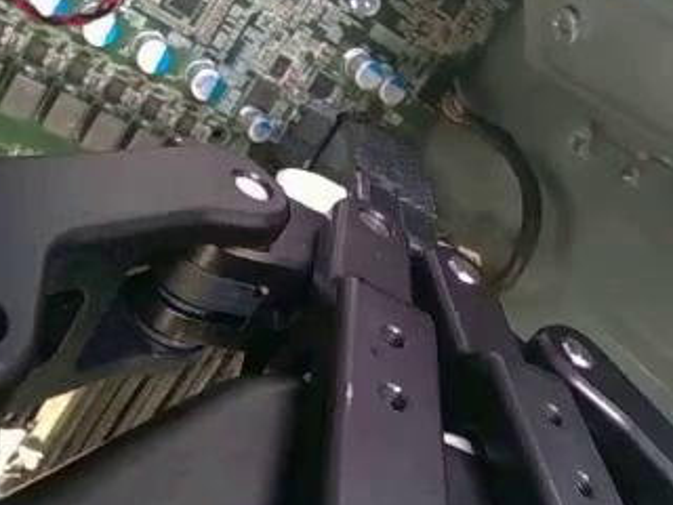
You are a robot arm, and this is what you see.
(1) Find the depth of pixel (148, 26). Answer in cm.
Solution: About 19.5 cm
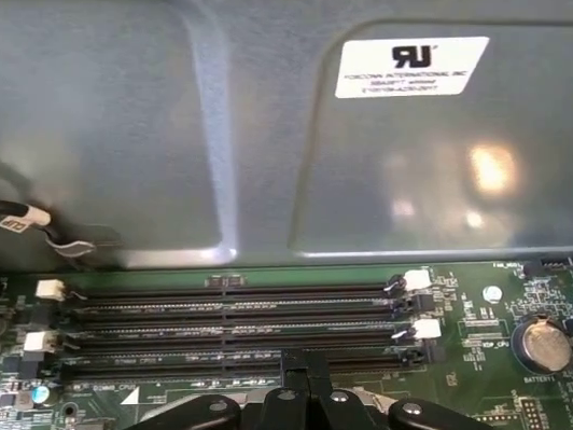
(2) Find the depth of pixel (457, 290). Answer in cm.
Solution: About 18.9 cm
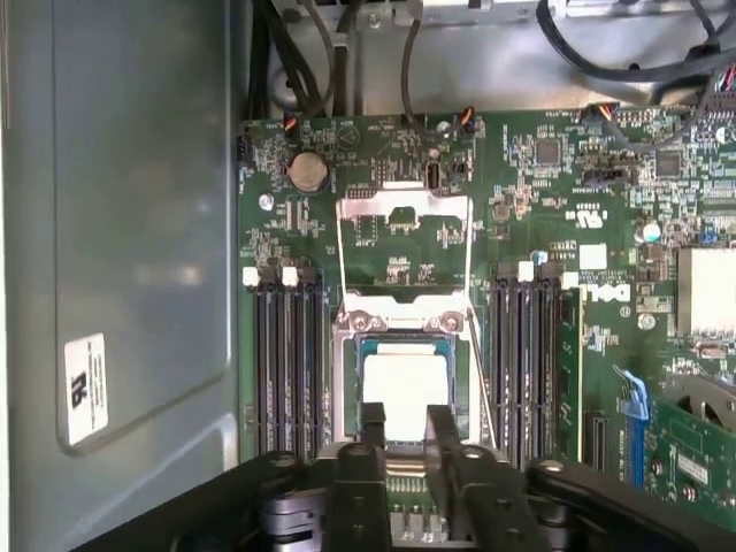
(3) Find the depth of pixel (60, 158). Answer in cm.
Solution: About 12.3 cm
